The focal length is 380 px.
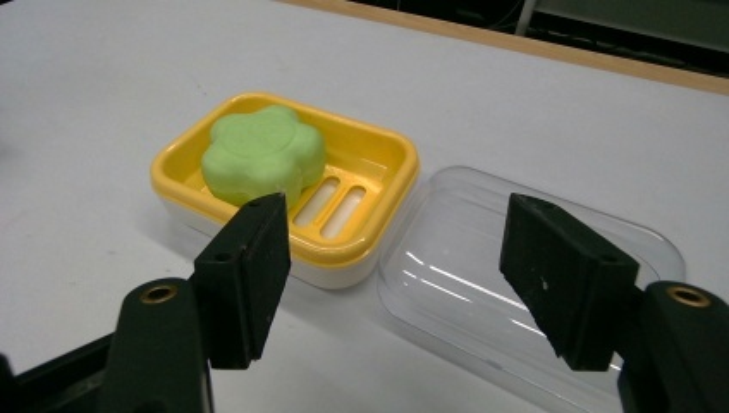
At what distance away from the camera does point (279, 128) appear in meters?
0.198

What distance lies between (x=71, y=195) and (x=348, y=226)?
0.579 feet

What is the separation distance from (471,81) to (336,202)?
0.175m

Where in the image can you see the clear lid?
(463, 255)

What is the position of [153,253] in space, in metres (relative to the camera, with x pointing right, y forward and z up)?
(-0.114, 0.202, -0.026)

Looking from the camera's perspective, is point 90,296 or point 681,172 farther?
point 681,172

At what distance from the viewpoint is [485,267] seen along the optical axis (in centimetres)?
19.4

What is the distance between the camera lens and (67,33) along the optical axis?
1.215ft

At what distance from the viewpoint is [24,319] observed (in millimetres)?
179

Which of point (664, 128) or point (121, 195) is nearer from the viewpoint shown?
point (121, 195)

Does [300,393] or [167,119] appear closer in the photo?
[300,393]

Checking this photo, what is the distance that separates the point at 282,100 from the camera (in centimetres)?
23.2

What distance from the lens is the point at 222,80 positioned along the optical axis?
1.036ft

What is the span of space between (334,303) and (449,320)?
0.182ft

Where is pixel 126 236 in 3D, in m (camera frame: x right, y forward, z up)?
(-0.134, 0.210, -0.017)

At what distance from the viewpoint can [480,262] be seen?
0.644 ft

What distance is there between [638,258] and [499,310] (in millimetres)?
86

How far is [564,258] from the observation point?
76mm

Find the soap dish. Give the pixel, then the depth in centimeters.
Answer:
[379,214], 17.3 centimeters
